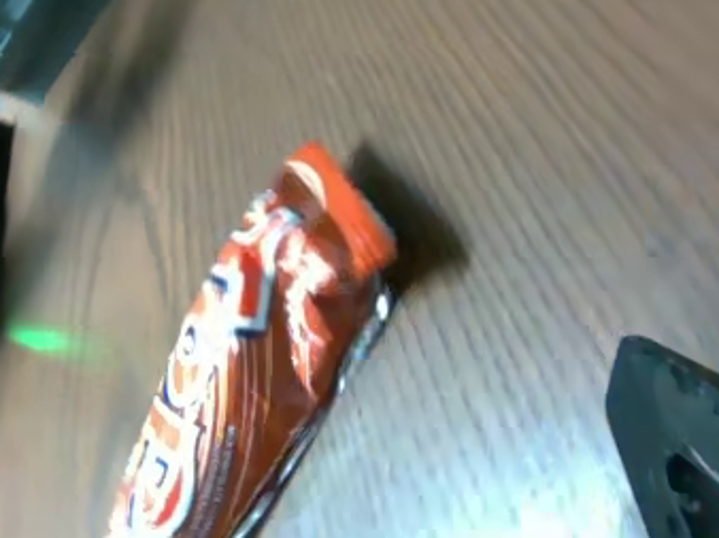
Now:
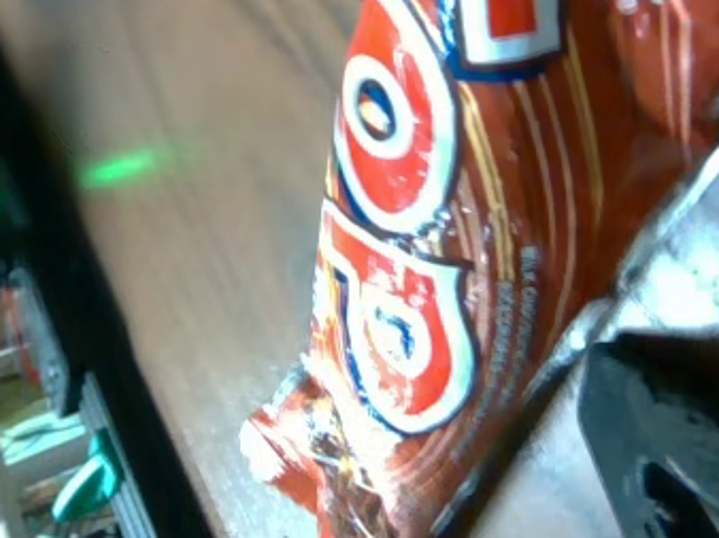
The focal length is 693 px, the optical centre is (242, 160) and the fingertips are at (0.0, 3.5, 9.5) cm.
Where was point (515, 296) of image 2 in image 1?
[220, 454]
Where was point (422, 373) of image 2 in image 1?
[166, 497]
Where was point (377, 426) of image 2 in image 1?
out of view
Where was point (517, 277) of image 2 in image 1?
[223, 442]
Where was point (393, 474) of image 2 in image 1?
out of view
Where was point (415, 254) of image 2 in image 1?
[183, 418]
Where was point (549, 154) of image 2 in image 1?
[249, 377]
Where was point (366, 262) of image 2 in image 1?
[161, 426]
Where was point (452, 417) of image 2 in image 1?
[174, 535]
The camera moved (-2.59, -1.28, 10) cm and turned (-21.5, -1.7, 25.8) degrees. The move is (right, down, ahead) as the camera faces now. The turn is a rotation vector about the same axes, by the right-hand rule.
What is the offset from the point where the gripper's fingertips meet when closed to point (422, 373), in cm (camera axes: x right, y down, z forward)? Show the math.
Same point in image 1: (166, 497)
Lens distortion: small
Without the rotation = (166, 497) rotated by (21.5, 1.7, -25.8) degrees = (277, 216)
Parallax in y = 216 - 373 = -157 px
Pixels from centre = 216 - 160 = 56 px
Depth = (focal length * move down - pixels from centre * move ahead) / parallax = (693 * (-1.28) - 56 * 10) / (-157) = (-887.04 - 560) / (-157) = -1447.04 / (-157) = 9.2 cm
Right of the camera = (x - centre x) * depth / focal length = (422 - 242) * 9.2 / 693 = 2.4 cm
Down from the camera = (y - centre y) * depth / focal length = (373 - 160) * 9.2 / 693 = 2.8 cm
Offset = (right, down, depth) - fingertips = (2.4, 2.8, 9.2) - (0.0, 3.5, 9.5) = (2.4, -0.7, -0.3) cm
Would closing now pinch that exact spot? maybe
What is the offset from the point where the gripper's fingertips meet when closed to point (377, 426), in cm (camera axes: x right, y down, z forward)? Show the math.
Same point in image 1: out of view, so can't triangulate
Depth: about 11.3 cm
Right of the camera = (x - centre x) * depth / focal length = (377 - 242) * 11.3 / 693 = 2.2 cm
Down from the camera = (y - centre y) * depth / focal length = (426 - 160) * 11.3 / 693 = 4.3 cm
Offset = (right, down, depth) - fingertips = (2.2, 4.3, 11.3) - (0.0, 3.5, 9.5) = (2.2, 0.8, 1.8) cm
Would closing now pinch that exact spot? maybe
